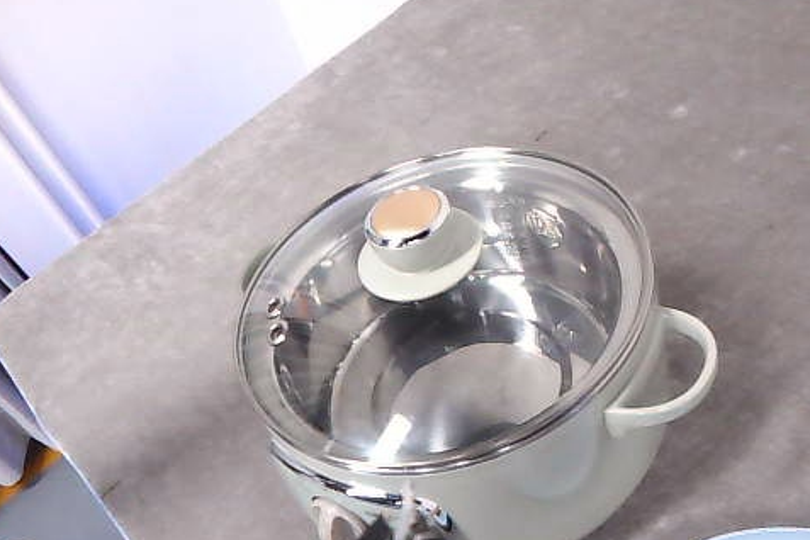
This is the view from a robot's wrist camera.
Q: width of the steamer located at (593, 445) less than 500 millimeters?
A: Yes.
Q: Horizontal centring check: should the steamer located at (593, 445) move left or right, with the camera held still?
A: left
